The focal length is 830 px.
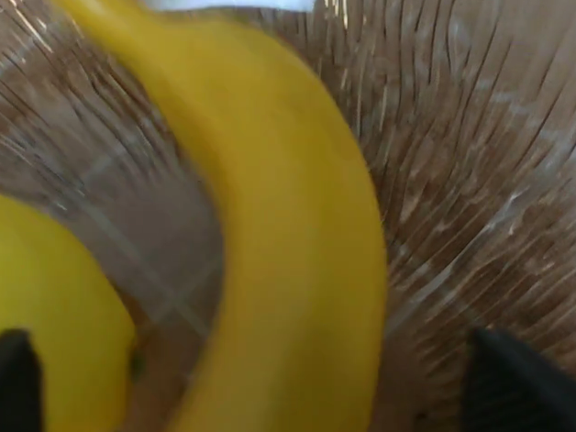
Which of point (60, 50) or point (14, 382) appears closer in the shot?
point (14, 382)

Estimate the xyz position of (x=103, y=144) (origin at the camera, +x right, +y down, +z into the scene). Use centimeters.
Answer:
(-5.1, -2.0, 22.3)

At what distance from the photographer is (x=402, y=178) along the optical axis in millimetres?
211

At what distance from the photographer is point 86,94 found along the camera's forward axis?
22.6 cm

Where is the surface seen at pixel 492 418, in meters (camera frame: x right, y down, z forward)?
(0.026, 0.026, 0.109)

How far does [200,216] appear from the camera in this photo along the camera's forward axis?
21.7 centimetres

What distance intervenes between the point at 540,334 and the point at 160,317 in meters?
0.090

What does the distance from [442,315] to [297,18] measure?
0.279 ft

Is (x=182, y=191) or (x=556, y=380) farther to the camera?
(x=182, y=191)

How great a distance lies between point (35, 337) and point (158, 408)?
62 millimetres

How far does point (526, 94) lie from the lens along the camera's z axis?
20.2 centimetres

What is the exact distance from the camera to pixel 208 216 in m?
0.217

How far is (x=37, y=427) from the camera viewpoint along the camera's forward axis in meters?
0.114

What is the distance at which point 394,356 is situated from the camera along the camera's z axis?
0.201 metres

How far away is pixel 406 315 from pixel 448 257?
0.017 metres

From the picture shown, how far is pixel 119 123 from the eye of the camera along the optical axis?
0.225 metres
